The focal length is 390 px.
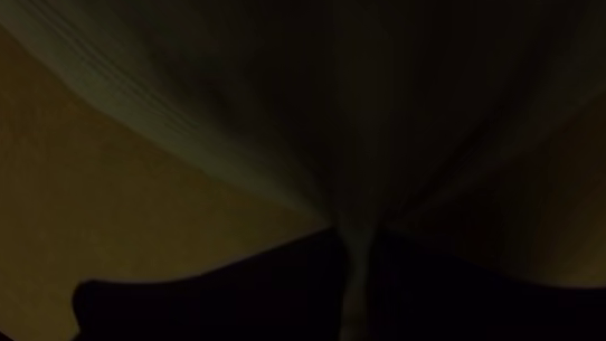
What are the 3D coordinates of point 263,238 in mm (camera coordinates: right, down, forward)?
(-13, 21, 119)

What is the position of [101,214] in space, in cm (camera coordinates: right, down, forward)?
(-6.9, 1.6, 11.9)

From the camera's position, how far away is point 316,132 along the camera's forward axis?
8.9 cm

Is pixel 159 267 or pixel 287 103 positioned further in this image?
pixel 159 267

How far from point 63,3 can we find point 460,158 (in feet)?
0.34

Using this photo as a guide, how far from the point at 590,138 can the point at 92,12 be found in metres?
0.14

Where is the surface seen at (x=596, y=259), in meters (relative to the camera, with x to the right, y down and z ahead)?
(0.124, 0.043, 0.129)

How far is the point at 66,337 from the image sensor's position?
19.2 cm

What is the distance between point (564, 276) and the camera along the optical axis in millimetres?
135

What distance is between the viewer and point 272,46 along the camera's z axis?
77mm

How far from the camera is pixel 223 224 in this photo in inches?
4.58

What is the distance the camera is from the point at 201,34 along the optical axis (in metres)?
0.07

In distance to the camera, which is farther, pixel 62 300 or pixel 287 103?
pixel 62 300

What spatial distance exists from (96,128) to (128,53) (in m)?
0.03

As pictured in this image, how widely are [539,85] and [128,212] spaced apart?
124mm

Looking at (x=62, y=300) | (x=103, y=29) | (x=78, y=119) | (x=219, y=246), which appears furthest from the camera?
(x=62, y=300)

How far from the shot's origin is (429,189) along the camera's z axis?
0.10 meters

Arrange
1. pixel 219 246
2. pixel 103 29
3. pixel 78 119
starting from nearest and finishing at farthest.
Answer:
pixel 103 29, pixel 78 119, pixel 219 246

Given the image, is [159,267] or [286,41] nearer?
[286,41]

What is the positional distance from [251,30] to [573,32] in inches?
2.85

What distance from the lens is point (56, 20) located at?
72 mm

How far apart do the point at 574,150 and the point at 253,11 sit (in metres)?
0.10

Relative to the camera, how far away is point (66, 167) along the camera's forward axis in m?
0.11
